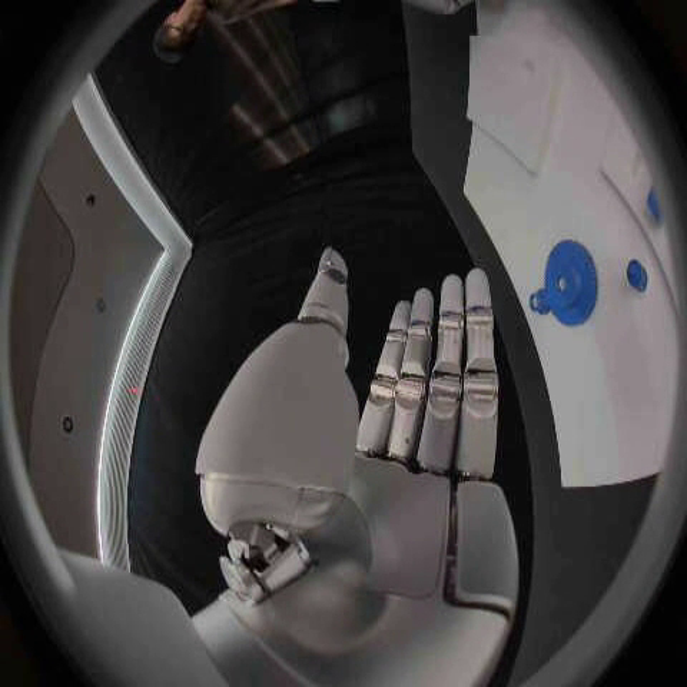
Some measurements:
The distance between the lens and pixel [279, 239] is 105.8 centimeters.
Looking at pixel [322, 223] and pixel [286, 192], the camera sits closer to pixel [322, 223].
Between pixel [322, 223] and pixel [266, 140], the distance is 61.2 centimeters.
In this image, the depth of pixel [266, 140] is roughly 90.5 centimeters.
The depth at pixel [477, 203] is 23.4 centimeters.
